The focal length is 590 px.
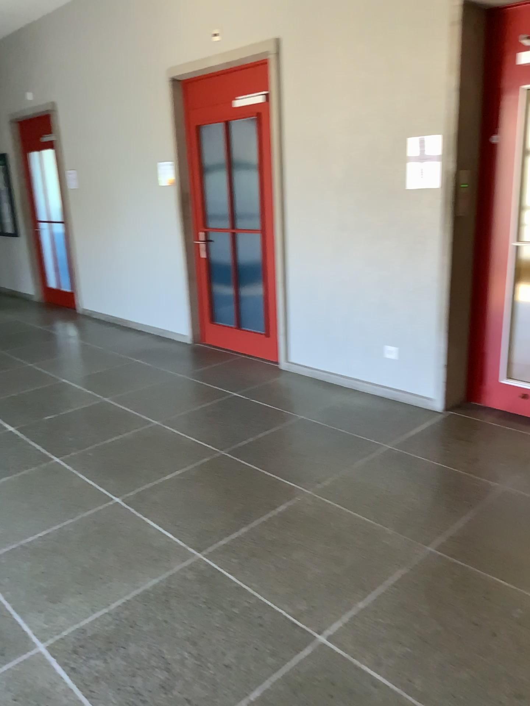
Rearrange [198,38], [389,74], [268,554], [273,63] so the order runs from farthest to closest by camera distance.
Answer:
1. [198,38]
2. [273,63]
3. [389,74]
4. [268,554]

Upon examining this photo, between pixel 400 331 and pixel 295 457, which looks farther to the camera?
pixel 400 331

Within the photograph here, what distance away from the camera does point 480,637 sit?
196cm

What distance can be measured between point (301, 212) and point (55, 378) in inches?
94.7

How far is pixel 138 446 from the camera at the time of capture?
352 centimetres

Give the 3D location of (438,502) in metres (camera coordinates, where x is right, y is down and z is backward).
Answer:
(0.83, 0.74, -2.78)

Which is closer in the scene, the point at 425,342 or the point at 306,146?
the point at 425,342

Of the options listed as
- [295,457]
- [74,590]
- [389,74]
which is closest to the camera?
[74,590]

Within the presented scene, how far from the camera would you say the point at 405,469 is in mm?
3109

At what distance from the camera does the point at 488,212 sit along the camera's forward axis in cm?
359

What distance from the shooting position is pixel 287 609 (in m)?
2.13

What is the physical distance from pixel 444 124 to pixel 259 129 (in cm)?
165

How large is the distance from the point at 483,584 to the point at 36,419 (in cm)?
301

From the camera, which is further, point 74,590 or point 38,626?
point 74,590

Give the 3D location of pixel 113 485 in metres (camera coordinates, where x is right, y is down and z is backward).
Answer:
(-0.79, 0.73, -3.08)

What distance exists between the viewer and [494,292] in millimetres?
3656

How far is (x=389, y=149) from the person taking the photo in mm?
3734

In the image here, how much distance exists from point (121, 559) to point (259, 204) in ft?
10.3

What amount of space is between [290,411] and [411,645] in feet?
6.99

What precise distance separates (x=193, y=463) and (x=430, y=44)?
2.75 metres

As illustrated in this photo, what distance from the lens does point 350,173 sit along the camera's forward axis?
3990 millimetres

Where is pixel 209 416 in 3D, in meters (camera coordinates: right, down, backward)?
(-0.36, 0.48, -3.94)

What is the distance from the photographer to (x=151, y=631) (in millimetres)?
2053
